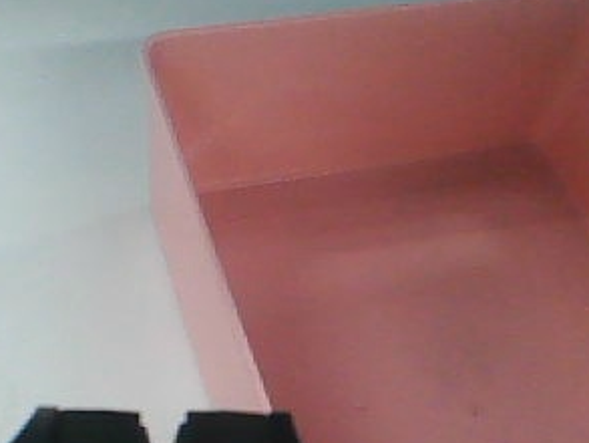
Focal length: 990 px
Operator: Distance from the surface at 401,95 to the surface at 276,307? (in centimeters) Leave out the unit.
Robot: 12.0
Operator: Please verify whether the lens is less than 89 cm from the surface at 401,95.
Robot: Yes
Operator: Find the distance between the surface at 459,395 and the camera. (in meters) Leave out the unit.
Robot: 0.447
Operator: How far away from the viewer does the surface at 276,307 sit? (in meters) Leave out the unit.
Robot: 0.465
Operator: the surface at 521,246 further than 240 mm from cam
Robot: Yes
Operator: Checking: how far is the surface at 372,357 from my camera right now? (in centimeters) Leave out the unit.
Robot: 45.5
